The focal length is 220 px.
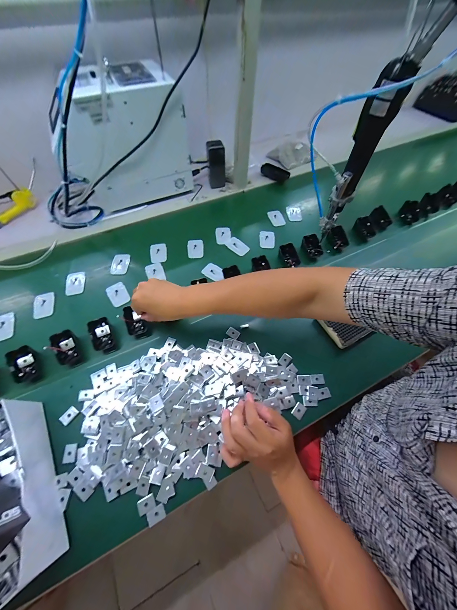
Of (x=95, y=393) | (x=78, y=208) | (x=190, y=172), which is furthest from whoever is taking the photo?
(x=190, y=172)

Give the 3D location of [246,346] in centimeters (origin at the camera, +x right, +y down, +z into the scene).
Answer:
(4.0, 9.3, 48.4)

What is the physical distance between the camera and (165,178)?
27.10 inches

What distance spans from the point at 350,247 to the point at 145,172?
655mm

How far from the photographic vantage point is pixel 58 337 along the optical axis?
0.46 meters

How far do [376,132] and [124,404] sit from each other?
0.62m

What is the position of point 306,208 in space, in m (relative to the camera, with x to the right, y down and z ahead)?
(0.254, -0.314, 0.706)

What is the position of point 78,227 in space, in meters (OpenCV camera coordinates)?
(-0.460, -0.237, 0.660)

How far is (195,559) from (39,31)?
161.8 centimetres

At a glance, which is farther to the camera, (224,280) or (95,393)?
(95,393)

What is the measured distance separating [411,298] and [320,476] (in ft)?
1.39

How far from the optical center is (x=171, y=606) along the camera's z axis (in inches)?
29.39

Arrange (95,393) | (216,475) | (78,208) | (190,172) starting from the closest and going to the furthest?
(216,475), (95,393), (78,208), (190,172)

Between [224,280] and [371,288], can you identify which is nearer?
[371,288]

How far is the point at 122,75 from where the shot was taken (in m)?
0.53

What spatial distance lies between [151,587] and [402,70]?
4.880ft

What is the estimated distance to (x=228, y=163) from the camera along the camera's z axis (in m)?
0.75

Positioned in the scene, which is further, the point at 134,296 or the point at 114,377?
the point at 114,377

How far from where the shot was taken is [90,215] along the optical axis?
687 mm

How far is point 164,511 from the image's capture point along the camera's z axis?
0.35 meters

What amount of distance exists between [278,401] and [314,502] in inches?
6.04

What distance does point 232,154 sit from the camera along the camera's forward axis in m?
0.72

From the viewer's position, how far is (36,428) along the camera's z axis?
0.38 m
